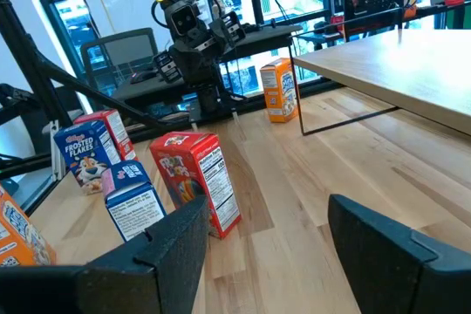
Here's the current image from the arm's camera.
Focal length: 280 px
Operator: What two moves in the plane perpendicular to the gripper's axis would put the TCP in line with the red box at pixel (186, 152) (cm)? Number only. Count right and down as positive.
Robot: [-7.1, 4.1]
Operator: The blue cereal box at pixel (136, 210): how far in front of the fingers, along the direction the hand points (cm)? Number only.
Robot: 11.1
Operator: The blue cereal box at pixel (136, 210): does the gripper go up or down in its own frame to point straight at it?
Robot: down
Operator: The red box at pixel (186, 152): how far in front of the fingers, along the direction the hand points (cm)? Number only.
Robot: 17.7
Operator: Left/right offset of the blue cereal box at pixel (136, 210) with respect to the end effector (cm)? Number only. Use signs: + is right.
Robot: -10.2
